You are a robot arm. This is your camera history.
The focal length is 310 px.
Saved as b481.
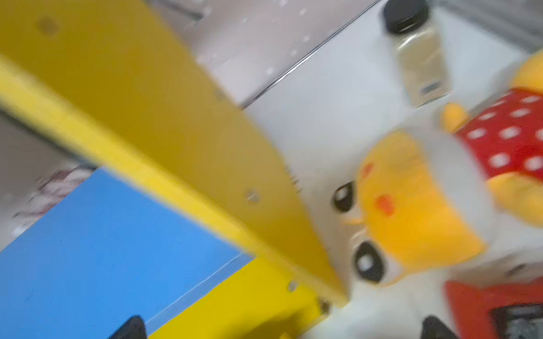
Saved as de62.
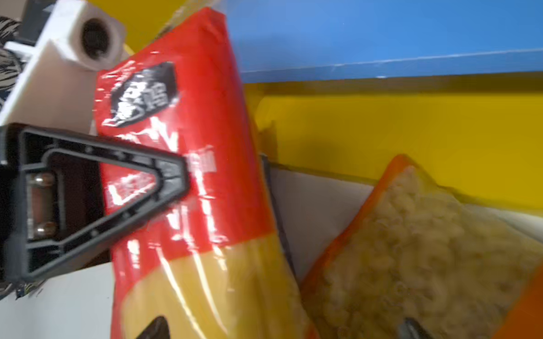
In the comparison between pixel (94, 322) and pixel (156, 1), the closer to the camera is pixel (156, 1).
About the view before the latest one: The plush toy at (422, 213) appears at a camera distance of 8 in.
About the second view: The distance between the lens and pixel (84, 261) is 6 in.
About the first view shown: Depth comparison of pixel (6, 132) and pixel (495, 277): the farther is pixel (6, 132).
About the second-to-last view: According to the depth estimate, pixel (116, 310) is 9 in from the camera.
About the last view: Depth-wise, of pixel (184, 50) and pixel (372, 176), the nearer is pixel (184, 50).
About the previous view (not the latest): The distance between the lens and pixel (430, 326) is 3 in.
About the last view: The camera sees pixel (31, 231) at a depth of 6 in.
